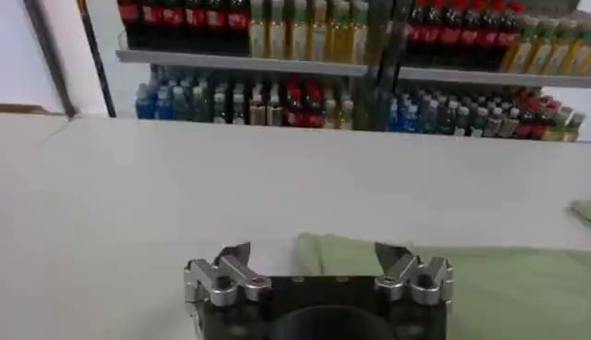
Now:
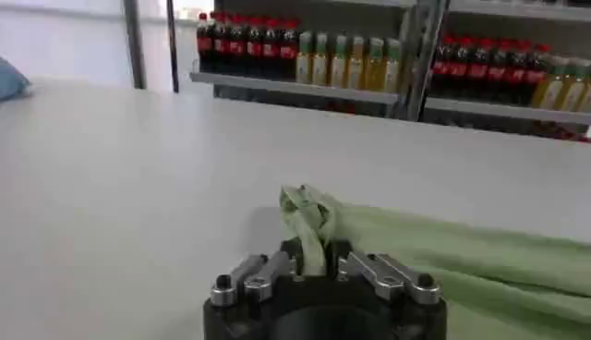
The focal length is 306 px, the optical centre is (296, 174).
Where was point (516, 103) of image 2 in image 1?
[488, 67]
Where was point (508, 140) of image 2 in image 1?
[526, 154]
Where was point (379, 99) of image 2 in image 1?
[347, 71]
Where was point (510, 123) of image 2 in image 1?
[476, 85]
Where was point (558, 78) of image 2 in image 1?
[527, 40]
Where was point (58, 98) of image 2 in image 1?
out of view
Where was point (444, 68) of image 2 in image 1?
[416, 33]
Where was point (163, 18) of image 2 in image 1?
out of view
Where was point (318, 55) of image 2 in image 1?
[274, 23]
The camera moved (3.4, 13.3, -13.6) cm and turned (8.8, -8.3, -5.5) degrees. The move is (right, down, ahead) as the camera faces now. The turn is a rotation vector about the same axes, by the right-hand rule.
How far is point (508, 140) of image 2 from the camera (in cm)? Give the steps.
Match in image 1: (526, 154)
Lens distortion: small
Without the rotation = (526, 154) rotated by (-8.8, 8.3, 5.5) degrees = (605, 229)
Disparity in x = 605 - 508 = 97 px
Pixels from centre = 605 - 296 = 309 px
Depth = (focal length * move right - pixels from centre * move ahead) / disparity = (306 * 3.4 - 309 * (-13.6)) / 97 = (1040.4 - (-4202.4)) / 97 = 5242.8 / 97 = 54.0 cm
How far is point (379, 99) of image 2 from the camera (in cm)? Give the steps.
Match in image 1: (347, 71)
Lens distortion: small
Without the rotation = (347, 71) rotated by (-8.8, 8.3, 5.5) degrees = (399, 126)
Disparity in y = 126 - 99 = 27 px
Pixels from centre = 126 - 174 = -48 px
Depth = (focal length * move down - pixels from centre * move ahead) / disparity = (306 * 13.3 - (-48) * (-13.6)) / 27 = (4069.8 - 652.8) / 27 = 3417 / 27 = 126.6 cm
